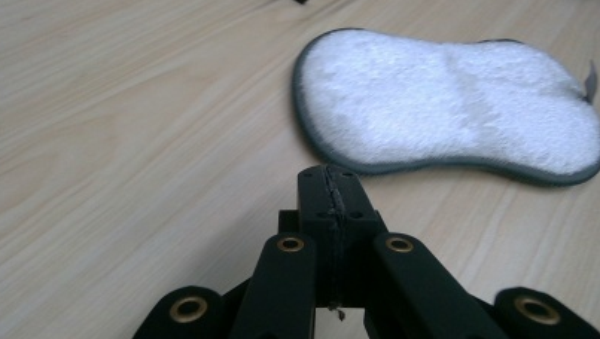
What depth does the camera see point x=265, y=107 at (centimeters)?
Answer: 17.2
how far apart point x=75, y=162 and point x=198, y=180
In centimeters, please.
Answer: 5.6
does point x=212, y=110 exceed 10 centimeters in distance from the camera
Reply YES or NO.
Answer: YES
Given point x=198, y=180 and point x=204, y=61, return the one closer to the camera.
Answer: point x=198, y=180
How far is point x=90, y=194 from point x=212, y=110 (centimeters)?
Answer: 6.8
Is point x=75, y=162 less than 30 centimeters out from the lens? Reply YES or NO.
Answer: YES
What distance separates point x=90, y=194 from the camera (centimeters)?
Answer: 13.8
Estimate the camera's range to point x=448, y=254. In centimeters, please.
Answer: 14.4
